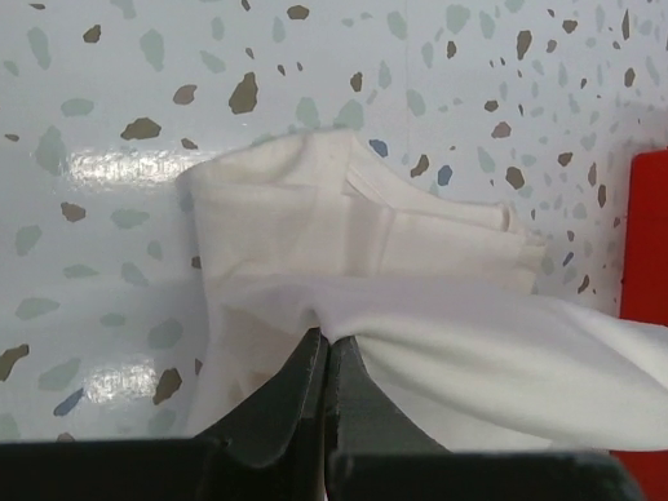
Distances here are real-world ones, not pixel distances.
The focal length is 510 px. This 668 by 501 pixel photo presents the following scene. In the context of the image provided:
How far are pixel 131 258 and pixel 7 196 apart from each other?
0.059 metres

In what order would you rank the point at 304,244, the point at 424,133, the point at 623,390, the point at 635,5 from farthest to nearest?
the point at 635,5
the point at 424,133
the point at 304,244
the point at 623,390

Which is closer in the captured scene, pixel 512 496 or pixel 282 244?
pixel 512 496

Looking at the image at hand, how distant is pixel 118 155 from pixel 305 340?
0.566 ft

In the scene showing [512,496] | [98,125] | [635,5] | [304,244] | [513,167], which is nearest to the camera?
[512,496]

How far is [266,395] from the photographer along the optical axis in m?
0.094

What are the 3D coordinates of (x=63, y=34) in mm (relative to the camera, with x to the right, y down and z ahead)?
(-125, -100, 239)

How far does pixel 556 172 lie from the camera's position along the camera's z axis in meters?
0.406

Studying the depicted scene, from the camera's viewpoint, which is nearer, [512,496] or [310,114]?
[512,496]

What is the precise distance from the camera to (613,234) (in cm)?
44.9

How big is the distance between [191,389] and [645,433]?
0.759ft

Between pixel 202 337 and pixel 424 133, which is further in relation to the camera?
pixel 424 133

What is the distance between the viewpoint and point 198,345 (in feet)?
0.913

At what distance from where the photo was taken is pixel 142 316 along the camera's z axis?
0.866ft

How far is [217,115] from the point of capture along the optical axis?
275 mm

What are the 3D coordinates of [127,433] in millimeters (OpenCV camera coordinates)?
(-107, 95, 264)

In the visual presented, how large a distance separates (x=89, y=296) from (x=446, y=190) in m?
0.232

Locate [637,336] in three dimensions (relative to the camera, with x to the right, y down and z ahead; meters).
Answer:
(0.159, 0.045, 0.253)

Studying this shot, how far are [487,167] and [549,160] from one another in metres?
0.070

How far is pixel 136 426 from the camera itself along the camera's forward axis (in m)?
0.266

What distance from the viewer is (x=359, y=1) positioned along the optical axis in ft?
1.017

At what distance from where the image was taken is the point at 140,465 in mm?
33

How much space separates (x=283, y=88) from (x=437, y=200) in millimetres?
130
